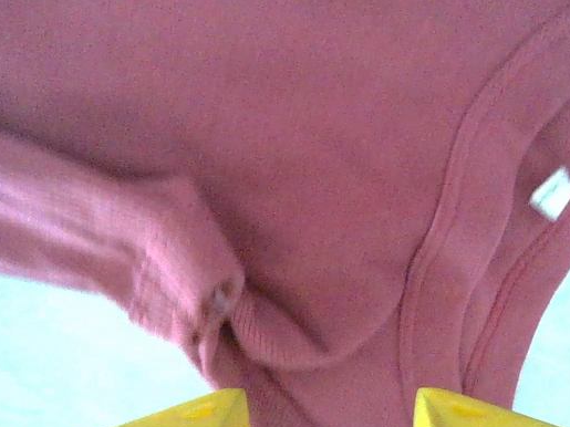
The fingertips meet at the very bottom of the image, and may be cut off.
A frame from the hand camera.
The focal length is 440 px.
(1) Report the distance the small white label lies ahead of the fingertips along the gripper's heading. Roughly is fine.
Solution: 56mm
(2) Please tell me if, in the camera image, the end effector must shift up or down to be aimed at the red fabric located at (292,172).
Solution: Up
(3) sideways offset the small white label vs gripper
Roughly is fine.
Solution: 67mm right
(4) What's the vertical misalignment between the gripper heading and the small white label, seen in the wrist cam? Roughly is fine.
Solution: 29mm up
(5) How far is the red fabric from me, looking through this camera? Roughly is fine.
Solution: 130mm
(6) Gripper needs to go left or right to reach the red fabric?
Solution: Left
